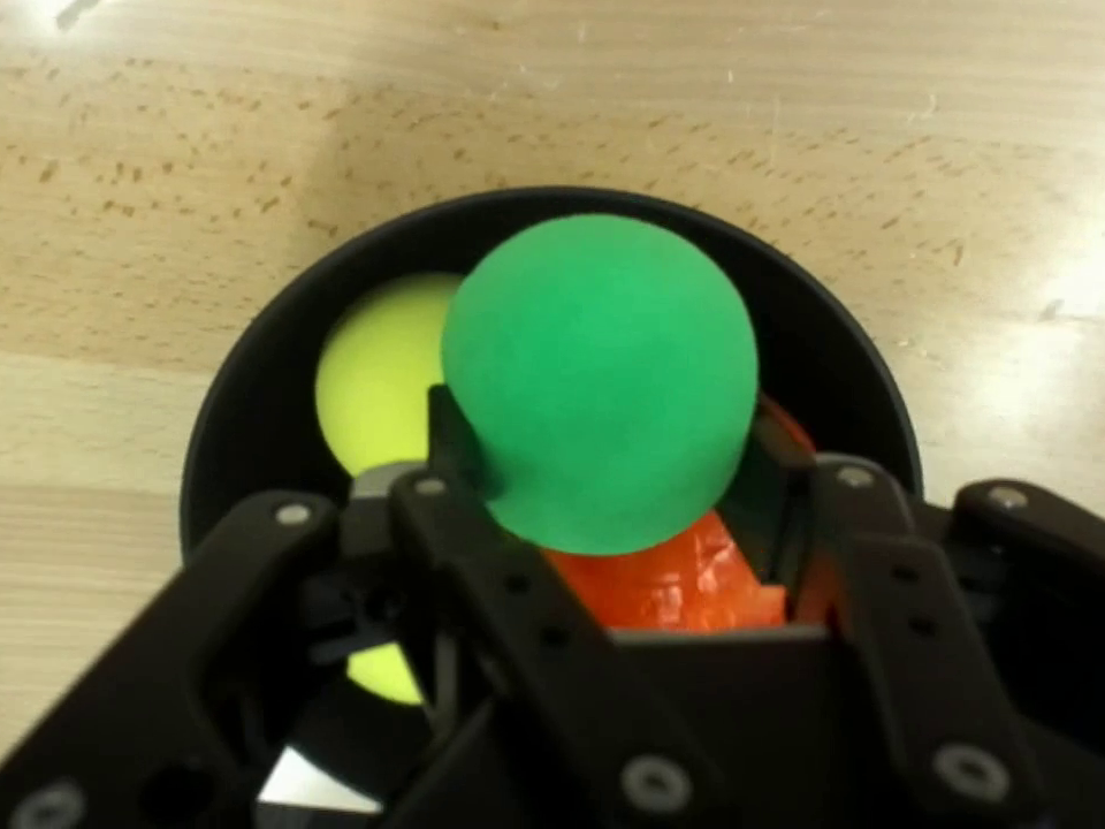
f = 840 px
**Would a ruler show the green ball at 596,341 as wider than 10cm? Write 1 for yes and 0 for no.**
0

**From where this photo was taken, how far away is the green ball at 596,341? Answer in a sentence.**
Relative to the camera, the green ball at 596,341 sits at a depth of 14.0cm.

